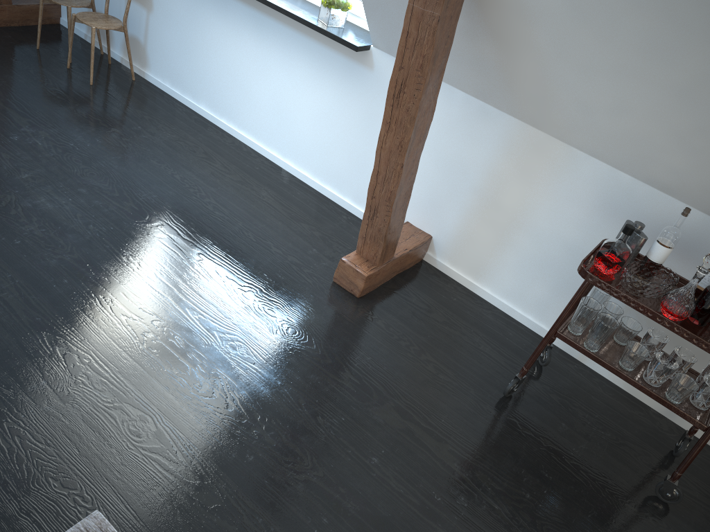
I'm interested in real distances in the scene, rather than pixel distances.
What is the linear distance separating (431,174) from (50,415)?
2.12 meters

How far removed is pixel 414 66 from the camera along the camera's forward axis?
2365 millimetres

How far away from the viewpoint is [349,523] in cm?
208

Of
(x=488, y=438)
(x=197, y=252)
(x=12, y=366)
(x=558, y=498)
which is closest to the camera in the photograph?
(x=12, y=366)

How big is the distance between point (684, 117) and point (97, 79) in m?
3.69

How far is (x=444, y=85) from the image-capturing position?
306 cm

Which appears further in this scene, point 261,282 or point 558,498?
point 261,282

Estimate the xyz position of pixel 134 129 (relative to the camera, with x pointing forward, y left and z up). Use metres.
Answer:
(3.83, 1.38, 0.85)

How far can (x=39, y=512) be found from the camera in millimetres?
1841

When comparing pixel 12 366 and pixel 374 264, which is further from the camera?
pixel 374 264

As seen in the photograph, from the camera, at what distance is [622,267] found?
2503mm

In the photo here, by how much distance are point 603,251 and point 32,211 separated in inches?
102

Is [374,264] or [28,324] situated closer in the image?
[28,324]

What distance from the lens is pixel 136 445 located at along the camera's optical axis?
6.89 ft

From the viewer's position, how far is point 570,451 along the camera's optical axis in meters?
2.60

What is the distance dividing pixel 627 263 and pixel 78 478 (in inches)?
85.1

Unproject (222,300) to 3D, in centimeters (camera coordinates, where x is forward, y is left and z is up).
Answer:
(279, 60, -16)

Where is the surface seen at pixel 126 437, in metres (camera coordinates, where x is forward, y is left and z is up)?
(2.11, 0.79, -0.59)

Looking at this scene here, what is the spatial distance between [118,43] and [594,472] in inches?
165

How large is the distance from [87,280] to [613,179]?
235cm

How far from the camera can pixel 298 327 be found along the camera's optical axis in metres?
2.78

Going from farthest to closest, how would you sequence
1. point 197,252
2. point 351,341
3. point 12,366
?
1. point 197,252
2. point 351,341
3. point 12,366

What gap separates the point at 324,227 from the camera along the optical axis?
3495mm
